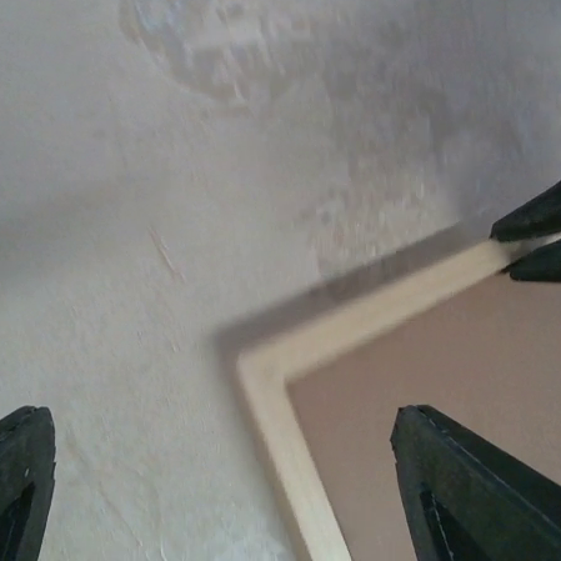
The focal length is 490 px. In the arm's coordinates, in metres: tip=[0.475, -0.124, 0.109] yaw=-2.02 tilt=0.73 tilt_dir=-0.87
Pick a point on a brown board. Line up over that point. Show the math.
Brown board: pixel (511, 357)
Spot straight below the gripper: (141, 404)
Gap right in the picture ≈ 0.184 m
Gap up in the picture ≈ 0.016 m
Picture right, in the arm's axes = (cos(yaw), sin(yaw)) = (cos(-2.02), sin(-2.02)) = (-0.434, -0.901)
Picture up, in the arm's axes = (-sin(yaw), cos(yaw)) = (0.901, -0.434)
Move = gap right × picture right + gap up × picture up = 0.184 × (-0.434, -0.901) + 0.016 × (0.901, -0.434) = (-0.065, -0.173) m
Goal = tip + move = (0.475, -0.124) + (-0.065, -0.173) = (0.410, -0.297) m
Length of the move = √((-0.065)² + (-0.173)²) = 0.185 m
Lined up before moving (within 0.02 m)? 0.185 ≥ 0.02, so no
